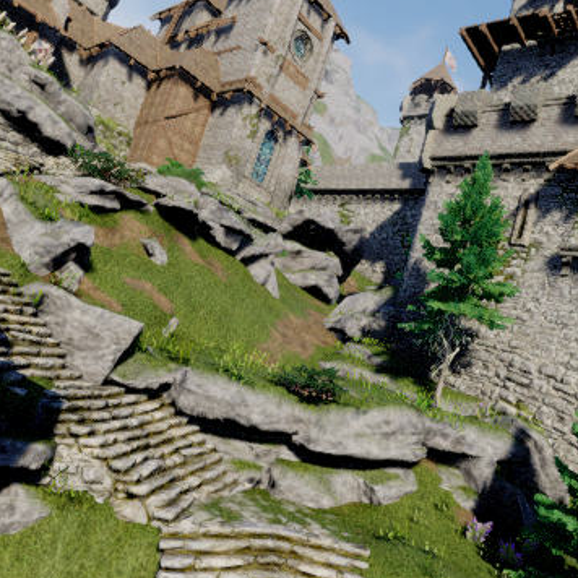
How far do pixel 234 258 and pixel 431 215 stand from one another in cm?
1006

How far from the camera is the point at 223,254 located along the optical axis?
24.9 m

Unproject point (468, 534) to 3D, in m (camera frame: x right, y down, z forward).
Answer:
(4.74, 6.47, 13.00)

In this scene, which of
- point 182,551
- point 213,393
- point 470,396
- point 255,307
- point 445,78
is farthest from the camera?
point 445,78

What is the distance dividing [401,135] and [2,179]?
68.0 m

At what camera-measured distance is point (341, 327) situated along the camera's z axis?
25729mm

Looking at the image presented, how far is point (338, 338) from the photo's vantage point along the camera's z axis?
2602 cm

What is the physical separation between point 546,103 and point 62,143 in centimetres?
2197

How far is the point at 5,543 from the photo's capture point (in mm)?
9586

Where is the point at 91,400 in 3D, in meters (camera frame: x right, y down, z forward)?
(-4.31, 2.50, 12.30)

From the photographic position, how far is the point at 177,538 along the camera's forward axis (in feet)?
33.0

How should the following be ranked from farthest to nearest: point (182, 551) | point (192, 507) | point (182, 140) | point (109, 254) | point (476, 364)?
point (182, 140) → point (476, 364) → point (109, 254) → point (192, 507) → point (182, 551)

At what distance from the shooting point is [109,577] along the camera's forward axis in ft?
31.0

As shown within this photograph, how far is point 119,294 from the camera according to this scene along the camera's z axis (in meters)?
16.9

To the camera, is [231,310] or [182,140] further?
[182,140]

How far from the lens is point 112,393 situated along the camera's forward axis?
13.2 m

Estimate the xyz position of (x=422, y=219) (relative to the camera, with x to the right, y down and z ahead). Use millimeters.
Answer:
(6977, -3539, 26099)

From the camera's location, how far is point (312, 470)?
14.0m

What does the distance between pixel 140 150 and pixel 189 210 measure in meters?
14.5

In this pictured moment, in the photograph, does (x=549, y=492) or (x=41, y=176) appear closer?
(x=549, y=492)

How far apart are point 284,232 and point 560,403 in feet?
65.4

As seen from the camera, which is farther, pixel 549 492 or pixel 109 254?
pixel 109 254

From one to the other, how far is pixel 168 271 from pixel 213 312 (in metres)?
2.21
